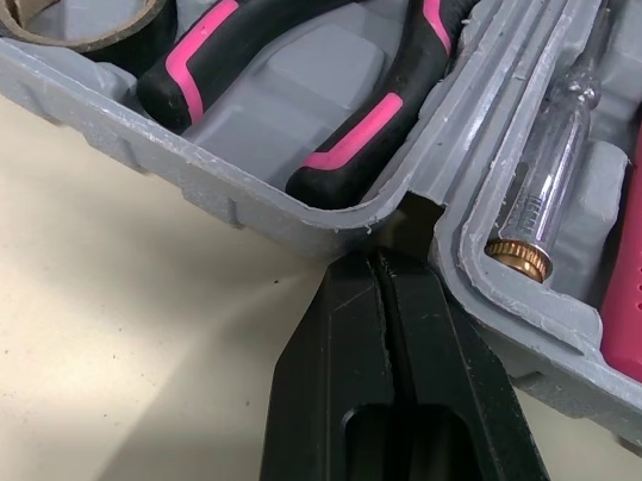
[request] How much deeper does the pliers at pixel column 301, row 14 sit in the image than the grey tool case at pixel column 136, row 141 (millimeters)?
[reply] 30 mm
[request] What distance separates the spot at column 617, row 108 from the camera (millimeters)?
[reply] 131 mm
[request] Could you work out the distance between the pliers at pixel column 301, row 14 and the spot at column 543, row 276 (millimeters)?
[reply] 89 mm
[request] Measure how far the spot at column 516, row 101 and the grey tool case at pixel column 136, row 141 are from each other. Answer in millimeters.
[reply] 84 mm
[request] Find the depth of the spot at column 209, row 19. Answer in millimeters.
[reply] 109 mm
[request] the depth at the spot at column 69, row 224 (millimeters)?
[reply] 99 mm
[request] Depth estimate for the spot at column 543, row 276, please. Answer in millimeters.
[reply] 91 mm
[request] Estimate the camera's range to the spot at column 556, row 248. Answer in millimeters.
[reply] 103 mm
